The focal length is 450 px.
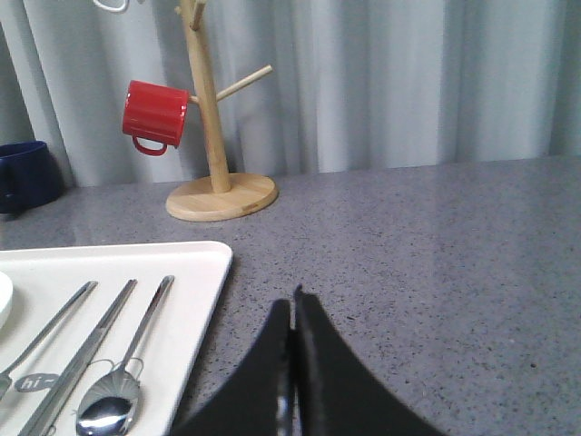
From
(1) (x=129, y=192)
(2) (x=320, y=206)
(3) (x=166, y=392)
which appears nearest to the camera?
(3) (x=166, y=392)

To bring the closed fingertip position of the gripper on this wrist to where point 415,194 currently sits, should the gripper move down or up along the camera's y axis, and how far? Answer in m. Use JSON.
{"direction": "up", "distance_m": 0.048}

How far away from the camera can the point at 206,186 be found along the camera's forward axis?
62.5cm

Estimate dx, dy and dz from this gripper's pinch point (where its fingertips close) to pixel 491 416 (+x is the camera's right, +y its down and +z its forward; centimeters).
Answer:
(11.5, 8.9, 14.4)

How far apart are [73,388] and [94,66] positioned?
1.601ft

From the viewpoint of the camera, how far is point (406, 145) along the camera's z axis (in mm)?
661

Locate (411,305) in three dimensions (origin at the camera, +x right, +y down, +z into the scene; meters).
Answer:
(0.100, 0.079, 0.361)

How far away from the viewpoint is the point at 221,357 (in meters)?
0.326

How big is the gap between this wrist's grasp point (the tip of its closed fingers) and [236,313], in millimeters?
265

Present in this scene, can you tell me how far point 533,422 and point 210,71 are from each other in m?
0.465

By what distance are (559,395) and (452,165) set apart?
1.414ft

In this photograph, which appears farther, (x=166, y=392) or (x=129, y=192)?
(x=129, y=192)

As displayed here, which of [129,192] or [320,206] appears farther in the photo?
[129,192]

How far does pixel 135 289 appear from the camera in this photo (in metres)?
0.418

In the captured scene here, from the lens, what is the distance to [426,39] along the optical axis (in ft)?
1.956

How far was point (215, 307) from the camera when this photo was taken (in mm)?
382

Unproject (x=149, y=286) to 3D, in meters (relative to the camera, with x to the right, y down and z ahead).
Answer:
(-0.130, 0.074, 0.421)

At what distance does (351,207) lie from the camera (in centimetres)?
55.0

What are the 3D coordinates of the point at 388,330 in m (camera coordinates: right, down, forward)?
(0.075, 0.092, 0.337)

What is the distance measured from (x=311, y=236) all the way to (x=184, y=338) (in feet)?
0.616

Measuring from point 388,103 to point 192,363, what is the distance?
468mm

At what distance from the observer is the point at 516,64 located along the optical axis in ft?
1.982

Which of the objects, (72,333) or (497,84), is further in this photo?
(497,84)

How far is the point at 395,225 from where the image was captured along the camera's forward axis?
1.620ft

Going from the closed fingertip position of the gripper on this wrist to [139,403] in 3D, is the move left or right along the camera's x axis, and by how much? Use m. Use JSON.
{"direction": "left", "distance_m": 0.099}

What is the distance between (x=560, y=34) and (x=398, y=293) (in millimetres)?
446

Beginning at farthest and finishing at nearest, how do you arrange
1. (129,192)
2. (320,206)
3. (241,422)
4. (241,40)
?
(129,192) → (241,40) → (320,206) → (241,422)
